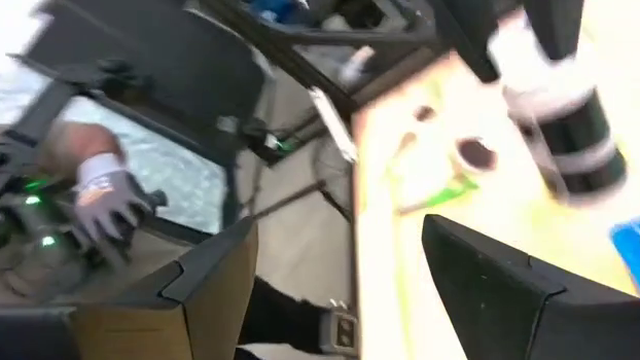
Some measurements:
please estimate depth for the point at (150, 172) -> 231.9 centimeters.
Camera distance of the point at (467, 243)? -> 8.7 centimeters.
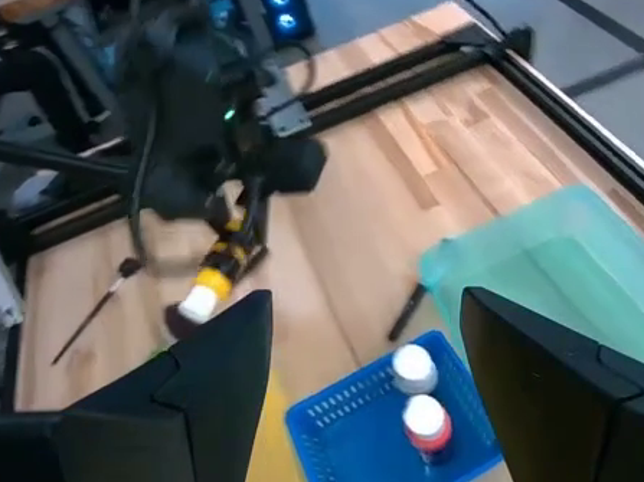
please estimate depth for the point at (108, 281) -> 61.2 centimeters.
Camera distance of the point at (579, 176)? -> 52.6 centimeters.
